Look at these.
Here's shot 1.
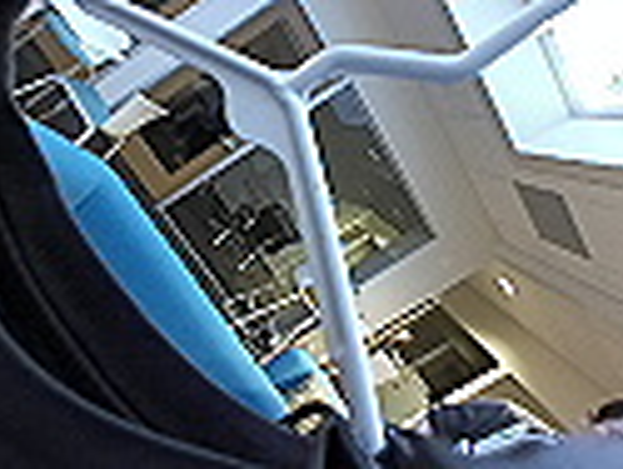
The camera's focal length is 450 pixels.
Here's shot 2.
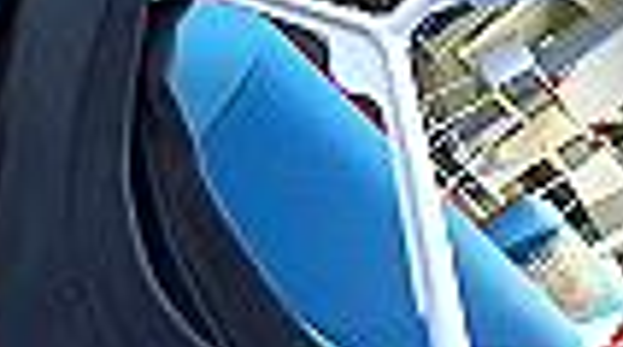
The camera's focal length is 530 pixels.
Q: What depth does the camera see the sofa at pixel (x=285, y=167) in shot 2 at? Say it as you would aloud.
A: eighty-five centimetres
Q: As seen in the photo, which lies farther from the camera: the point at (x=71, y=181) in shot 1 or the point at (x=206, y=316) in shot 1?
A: the point at (x=206, y=316) in shot 1
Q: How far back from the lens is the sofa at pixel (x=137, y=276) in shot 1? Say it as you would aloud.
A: one hundred twenty-two centimetres
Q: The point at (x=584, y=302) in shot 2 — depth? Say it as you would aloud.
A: one hundred eighty-six centimetres
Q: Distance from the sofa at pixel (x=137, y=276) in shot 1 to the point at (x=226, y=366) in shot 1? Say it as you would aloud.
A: thirty-seven centimetres
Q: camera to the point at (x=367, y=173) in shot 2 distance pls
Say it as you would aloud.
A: eighty-six centimetres
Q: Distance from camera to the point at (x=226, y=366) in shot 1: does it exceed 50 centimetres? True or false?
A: true
